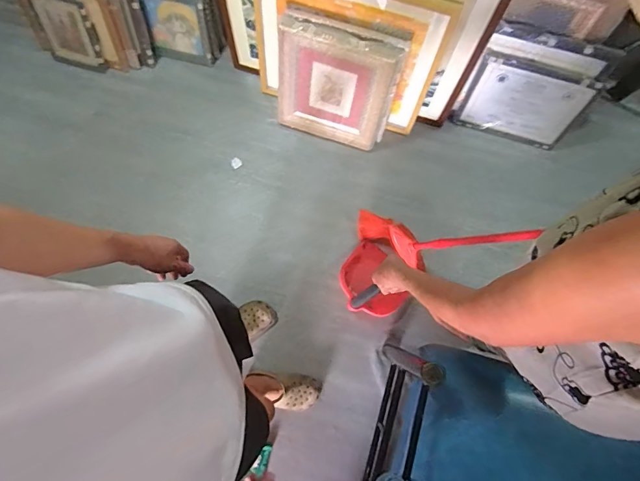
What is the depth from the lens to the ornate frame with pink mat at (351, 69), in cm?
130.5
